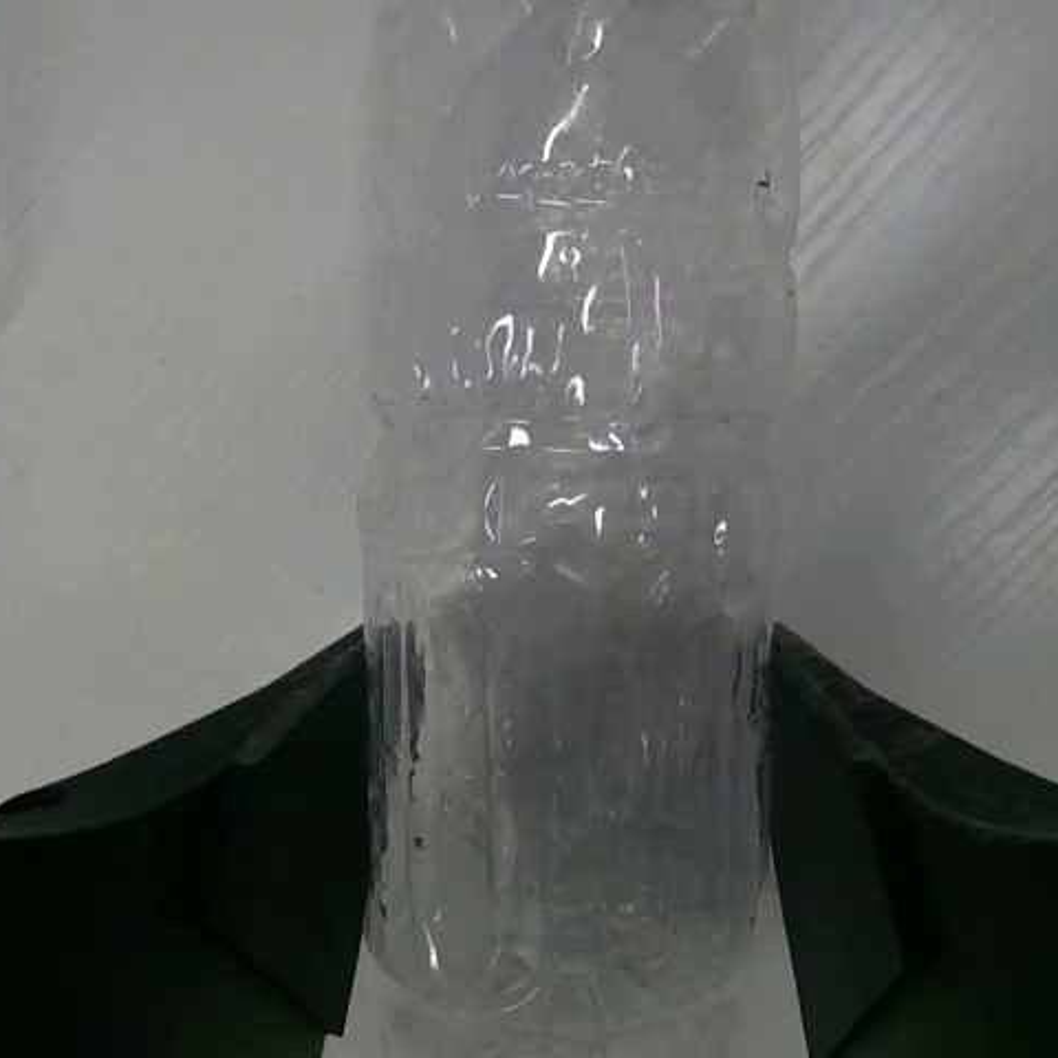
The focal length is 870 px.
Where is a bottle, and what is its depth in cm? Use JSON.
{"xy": [585, 159], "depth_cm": 13.7}
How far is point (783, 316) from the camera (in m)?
0.15
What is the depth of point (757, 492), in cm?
15.3
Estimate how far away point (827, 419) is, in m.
0.15
